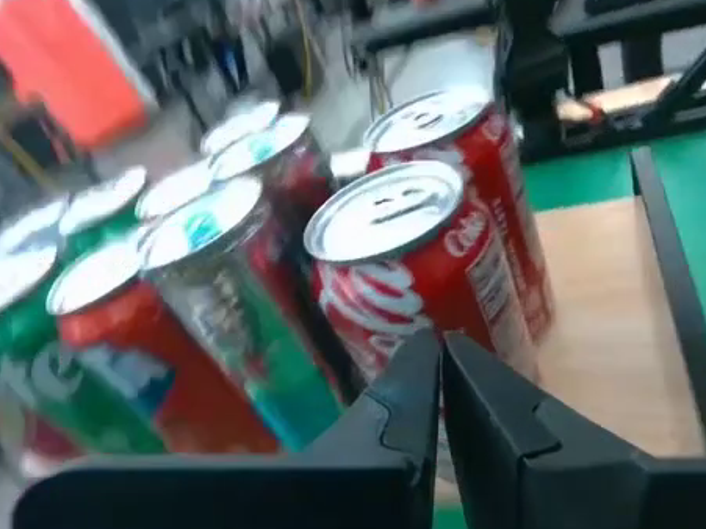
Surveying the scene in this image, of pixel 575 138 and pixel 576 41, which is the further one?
pixel 576 41

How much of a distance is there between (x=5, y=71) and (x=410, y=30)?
4335 millimetres

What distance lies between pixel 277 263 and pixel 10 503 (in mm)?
2260

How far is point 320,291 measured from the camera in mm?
167

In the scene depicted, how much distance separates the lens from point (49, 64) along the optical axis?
4344 mm

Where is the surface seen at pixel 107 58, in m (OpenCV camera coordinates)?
(-2.111, -1.779, 4.519)

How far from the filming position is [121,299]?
7.99 inches

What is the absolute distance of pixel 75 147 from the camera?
177.42 inches

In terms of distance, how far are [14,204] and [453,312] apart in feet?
15.12

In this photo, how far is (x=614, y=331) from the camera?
236 mm

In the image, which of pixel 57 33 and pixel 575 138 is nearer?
pixel 575 138

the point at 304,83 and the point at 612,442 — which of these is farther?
the point at 304,83

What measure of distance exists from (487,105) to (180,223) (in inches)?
4.96

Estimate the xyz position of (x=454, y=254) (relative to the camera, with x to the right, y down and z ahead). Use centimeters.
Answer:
(3.0, -0.3, 14.9)

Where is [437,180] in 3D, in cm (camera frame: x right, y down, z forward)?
(2.8, -2.7, 16.4)

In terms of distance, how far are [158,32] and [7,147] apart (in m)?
1.43

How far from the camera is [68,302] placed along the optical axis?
20.7cm

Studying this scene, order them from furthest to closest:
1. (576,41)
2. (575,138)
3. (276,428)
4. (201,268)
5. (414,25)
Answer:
(414,25), (576,41), (575,138), (276,428), (201,268)

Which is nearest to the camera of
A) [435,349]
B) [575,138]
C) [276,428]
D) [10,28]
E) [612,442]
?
[612,442]

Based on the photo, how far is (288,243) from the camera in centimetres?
19.7

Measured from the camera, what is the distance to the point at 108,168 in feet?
15.07

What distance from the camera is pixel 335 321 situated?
16.6 centimetres

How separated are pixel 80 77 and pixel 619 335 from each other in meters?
5.14
